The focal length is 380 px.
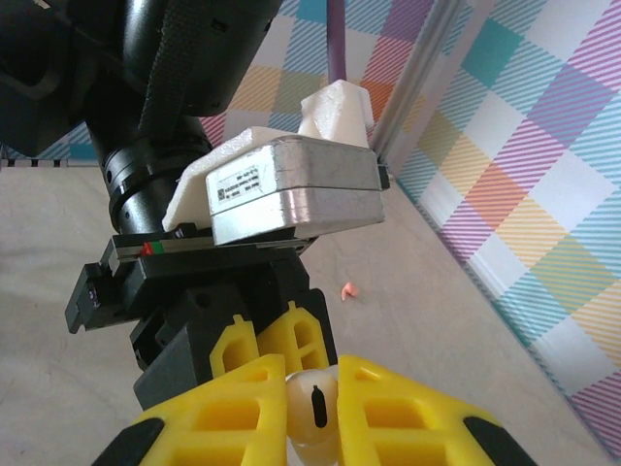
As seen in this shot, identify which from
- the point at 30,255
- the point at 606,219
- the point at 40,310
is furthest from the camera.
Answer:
the point at 606,219

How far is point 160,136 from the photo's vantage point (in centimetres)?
16.1

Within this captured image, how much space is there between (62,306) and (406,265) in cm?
50.4

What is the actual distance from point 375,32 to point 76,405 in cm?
72.4

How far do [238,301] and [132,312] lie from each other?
0.125ft

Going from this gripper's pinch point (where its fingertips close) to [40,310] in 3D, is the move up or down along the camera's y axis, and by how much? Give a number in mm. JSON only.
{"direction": "down", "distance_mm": 49}

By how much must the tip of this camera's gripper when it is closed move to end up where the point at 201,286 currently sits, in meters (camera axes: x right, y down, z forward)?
(-0.038, -0.017, 0.040)

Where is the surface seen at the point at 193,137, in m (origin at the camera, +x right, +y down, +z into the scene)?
(-0.052, -0.045, 0.176)

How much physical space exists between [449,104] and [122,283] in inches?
29.33

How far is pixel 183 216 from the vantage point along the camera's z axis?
0.137 metres

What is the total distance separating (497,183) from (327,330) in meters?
0.605

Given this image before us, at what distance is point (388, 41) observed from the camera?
72.2 cm

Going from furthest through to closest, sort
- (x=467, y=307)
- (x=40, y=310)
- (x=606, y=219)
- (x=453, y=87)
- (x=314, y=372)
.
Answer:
(x=453, y=87) > (x=467, y=307) > (x=606, y=219) > (x=40, y=310) > (x=314, y=372)

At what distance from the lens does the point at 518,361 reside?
576mm

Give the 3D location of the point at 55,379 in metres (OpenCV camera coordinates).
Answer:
(-0.251, 0.145, 0.378)

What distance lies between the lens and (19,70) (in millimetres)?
160

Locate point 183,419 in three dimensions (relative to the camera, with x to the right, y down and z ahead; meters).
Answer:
(-0.021, 0.031, 0.064)

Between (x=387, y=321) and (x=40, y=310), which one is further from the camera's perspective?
(x=387, y=321)

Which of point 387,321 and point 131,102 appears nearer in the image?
point 131,102

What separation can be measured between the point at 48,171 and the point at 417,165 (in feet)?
2.235

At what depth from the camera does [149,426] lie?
0.062 metres

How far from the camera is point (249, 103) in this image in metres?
0.711

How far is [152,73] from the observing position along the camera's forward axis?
137 millimetres

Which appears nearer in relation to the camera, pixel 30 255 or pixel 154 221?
pixel 154 221

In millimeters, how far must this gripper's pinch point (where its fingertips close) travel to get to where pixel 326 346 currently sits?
69

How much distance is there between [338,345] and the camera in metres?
0.503

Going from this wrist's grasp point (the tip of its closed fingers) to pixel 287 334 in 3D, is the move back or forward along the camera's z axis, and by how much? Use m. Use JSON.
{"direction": "forward", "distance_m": 0.056}
